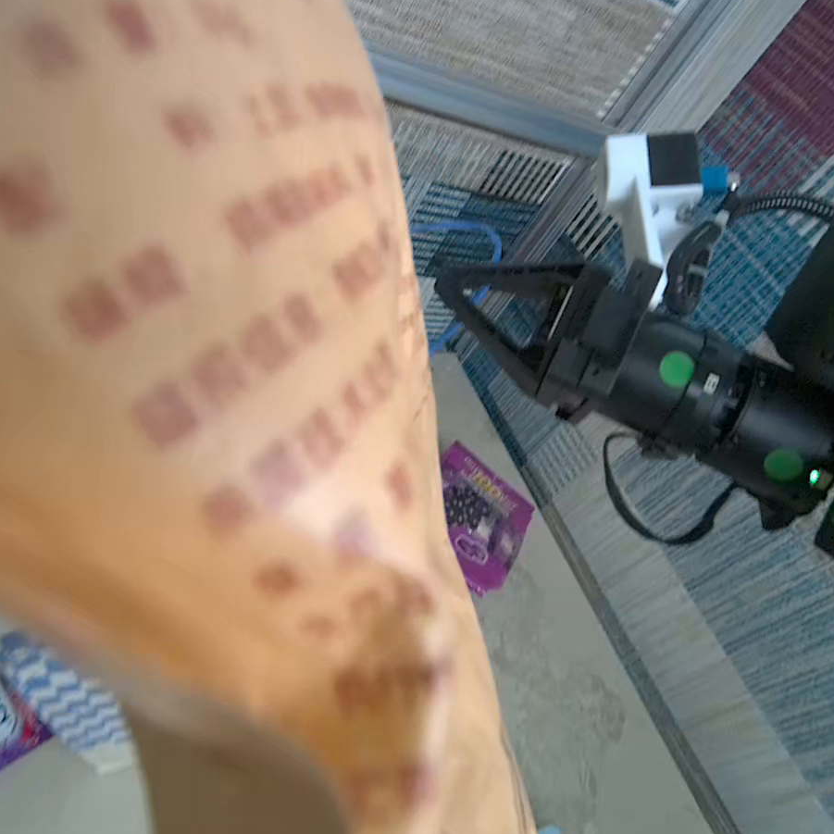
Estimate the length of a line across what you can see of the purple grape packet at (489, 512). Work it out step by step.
Real size ≈ 14.8 cm
Opposite edges: (483, 464), (500, 587)
Size in pixels = √((500 - 483)² + (587 - 464)²) = 124 px
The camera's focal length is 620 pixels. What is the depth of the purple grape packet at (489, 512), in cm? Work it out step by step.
Distance = focal length × real size / size in pixels = 620 × 14.8 / 124 = 74.0 cm
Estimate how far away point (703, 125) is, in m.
0.713
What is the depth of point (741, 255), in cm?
68.4
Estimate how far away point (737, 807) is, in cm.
71.1
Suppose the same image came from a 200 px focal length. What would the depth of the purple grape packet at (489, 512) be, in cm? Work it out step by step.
Distance = focal length × real size / size in pixels = 200 × 14.8 / 124 = 23.9 cm
